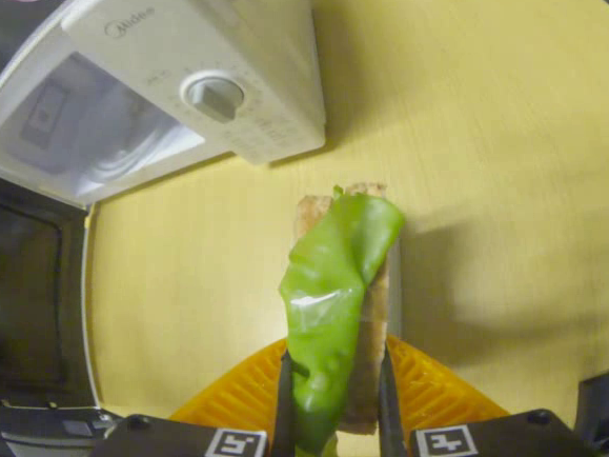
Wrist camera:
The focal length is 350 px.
What's the depth of the spot at (x=64, y=64) in this frame?
a. 85.3 centimetres
b. 18.4 centimetres
c. 8.6 centimetres
d. 39.7 centimetres
-> b
What's the depth of the spot at (x=215, y=264) in this frame?
a. 71.8 centimetres
b. 34.0 centimetres
-> b
What's the depth of the spot at (x=122, y=46) in this frame?
a. 7.7 centimetres
b. 15.6 centimetres
-> b
What's the depth of the spot at (x=522, y=83) in this frame?
a. 13.8 centimetres
b. 24.1 centimetres
-> b
